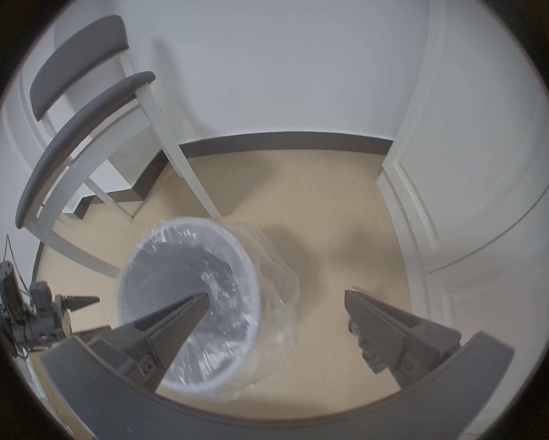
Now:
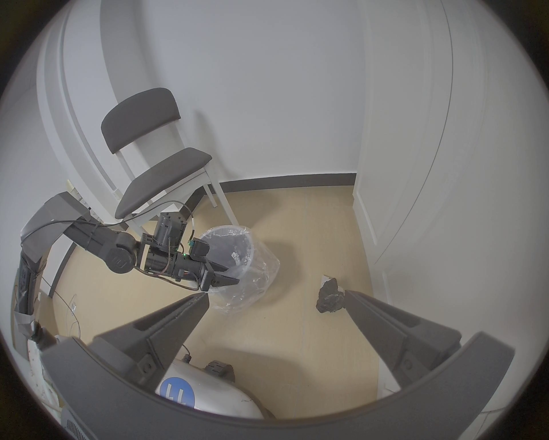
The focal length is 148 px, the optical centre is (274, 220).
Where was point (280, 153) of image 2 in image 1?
[280, 96]
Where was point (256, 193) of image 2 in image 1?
[240, 156]
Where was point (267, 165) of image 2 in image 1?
[257, 114]
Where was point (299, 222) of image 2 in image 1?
[308, 200]
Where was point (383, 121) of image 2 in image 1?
out of view
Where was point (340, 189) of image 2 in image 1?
[360, 157]
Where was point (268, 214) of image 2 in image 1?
[259, 187]
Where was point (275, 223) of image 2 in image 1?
[272, 201]
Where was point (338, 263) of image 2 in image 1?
[371, 267]
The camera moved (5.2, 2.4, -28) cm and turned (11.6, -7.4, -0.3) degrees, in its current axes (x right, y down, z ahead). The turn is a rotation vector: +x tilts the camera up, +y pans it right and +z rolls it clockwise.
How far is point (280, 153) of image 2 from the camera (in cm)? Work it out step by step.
Same point in image 1: (280, 96)
Lens distortion: too large to triangulate
Depth ≈ 82.0 cm
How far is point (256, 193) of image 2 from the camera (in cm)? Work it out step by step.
Same point in image 1: (240, 156)
Lens distortion: small
Corrected for the turn = (240, 156) rotated by (-11.6, 7.4, 0.3) degrees = (261, 190)
Disparity in x = 261 - 256 = 5 px, too small to triangulate
Depth ≈ 100.6 cm
